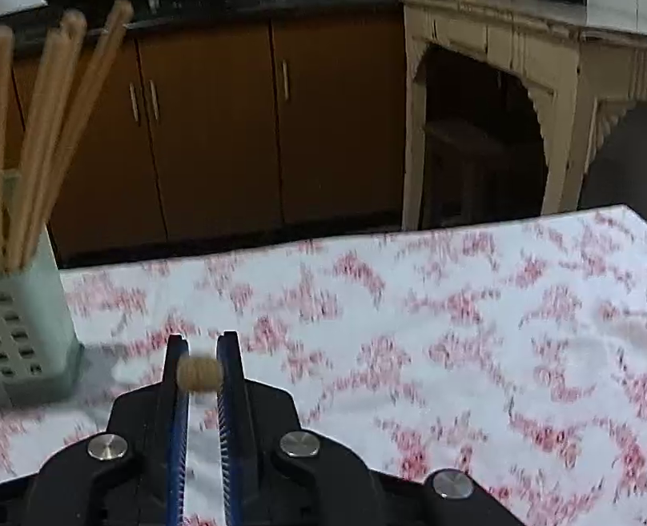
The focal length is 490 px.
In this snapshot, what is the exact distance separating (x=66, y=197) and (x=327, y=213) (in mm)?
849

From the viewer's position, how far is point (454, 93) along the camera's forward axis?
1456 mm

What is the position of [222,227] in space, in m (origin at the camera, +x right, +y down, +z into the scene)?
(-0.327, -0.114, 1.575)

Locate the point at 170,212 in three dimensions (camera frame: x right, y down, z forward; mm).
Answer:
(-476, -158, 1493)

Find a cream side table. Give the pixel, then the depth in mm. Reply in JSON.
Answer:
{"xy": [581, 90], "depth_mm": 697}

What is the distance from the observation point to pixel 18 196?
0.19 m

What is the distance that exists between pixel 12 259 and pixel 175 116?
1.21 metres

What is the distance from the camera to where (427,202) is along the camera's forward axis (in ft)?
4.78

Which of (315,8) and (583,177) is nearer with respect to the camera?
(583,177)

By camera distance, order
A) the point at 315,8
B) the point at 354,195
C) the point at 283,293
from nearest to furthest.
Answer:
the point at 283,293
the point at 315,8
the point at 354,195

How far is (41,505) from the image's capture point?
59 millimetres

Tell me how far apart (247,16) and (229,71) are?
168 mm

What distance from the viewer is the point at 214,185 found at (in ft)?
4.85

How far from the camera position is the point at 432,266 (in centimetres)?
43.8

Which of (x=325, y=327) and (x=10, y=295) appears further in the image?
(x=325, y=327)

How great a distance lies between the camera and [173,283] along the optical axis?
15.90 inches

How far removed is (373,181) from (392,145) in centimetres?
13.7

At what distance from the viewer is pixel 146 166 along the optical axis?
1.39 m
